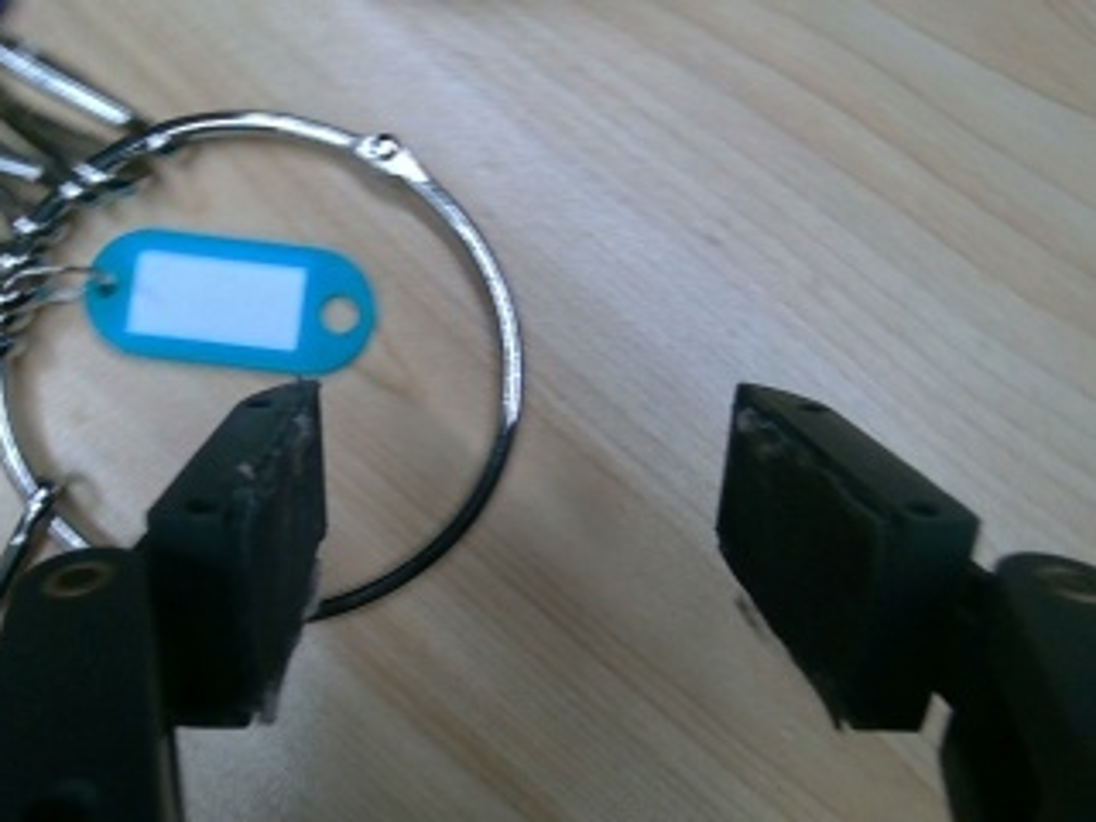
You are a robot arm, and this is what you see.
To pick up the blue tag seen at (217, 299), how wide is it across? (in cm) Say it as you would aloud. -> two centimetres
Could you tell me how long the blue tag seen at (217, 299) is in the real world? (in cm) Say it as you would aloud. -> five centimetres
